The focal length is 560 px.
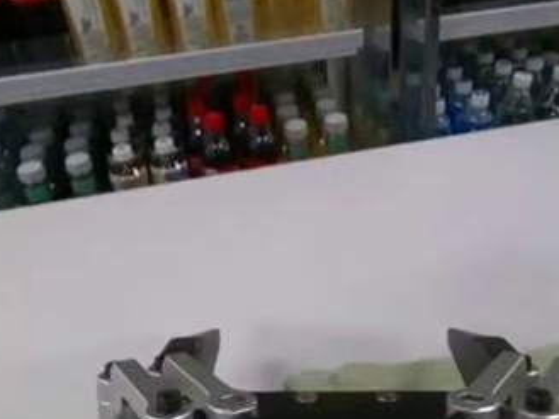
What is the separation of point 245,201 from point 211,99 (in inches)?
26.85

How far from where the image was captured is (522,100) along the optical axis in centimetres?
99.5

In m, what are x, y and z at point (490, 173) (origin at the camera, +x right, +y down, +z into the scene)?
(0.134, -0.023, 0.351)

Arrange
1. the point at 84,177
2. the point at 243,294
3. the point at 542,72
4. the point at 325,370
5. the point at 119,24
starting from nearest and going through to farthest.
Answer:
1. the point at 325,370
2. the point at 243,294
3. the point at 119,24
4. the point at 84,177
5. the point at 542,72

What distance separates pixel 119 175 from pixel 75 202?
1.884 ft

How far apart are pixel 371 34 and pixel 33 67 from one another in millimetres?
504

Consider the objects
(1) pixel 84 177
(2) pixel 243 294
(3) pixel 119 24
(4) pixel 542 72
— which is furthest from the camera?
(4) pixel 542 72

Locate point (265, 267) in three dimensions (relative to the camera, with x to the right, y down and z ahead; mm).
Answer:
(-7, 30, 294)

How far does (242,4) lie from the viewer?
0.833 m

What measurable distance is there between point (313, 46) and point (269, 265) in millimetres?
632

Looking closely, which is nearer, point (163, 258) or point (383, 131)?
point (163, 258)

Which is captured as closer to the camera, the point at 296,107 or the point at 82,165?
the point at 82,165

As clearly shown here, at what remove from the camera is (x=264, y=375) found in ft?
0.779

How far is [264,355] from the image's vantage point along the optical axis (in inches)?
9.69

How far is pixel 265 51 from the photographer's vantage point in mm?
852

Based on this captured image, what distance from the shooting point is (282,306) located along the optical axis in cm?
27.0

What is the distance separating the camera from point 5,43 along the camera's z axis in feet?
2.661

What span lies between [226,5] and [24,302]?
64.7 centimetres

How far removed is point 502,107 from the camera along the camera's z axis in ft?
3.327

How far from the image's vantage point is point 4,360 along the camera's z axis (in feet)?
0.845

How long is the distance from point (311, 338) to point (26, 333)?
136mm

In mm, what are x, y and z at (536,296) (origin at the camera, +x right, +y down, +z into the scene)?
(121, 41, 260)
